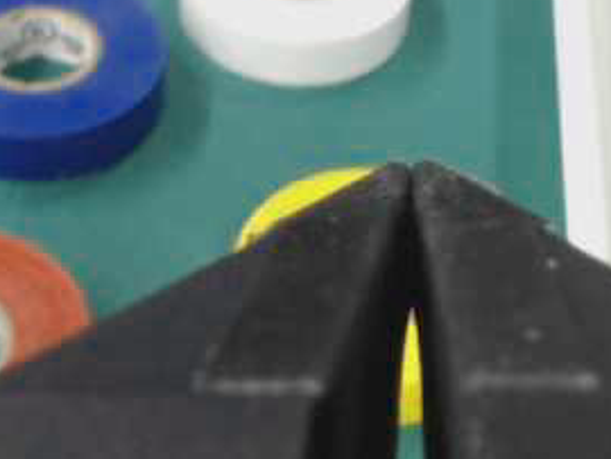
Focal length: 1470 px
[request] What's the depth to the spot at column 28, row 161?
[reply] around 42.3 cm
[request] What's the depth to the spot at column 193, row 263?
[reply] around 41.2 cm
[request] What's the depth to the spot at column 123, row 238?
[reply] around 41.7 cm
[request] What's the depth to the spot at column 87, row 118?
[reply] around 42.1 cm
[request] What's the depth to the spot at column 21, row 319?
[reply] around 37.3 cm
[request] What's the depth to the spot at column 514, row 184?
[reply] around 44.0 cm
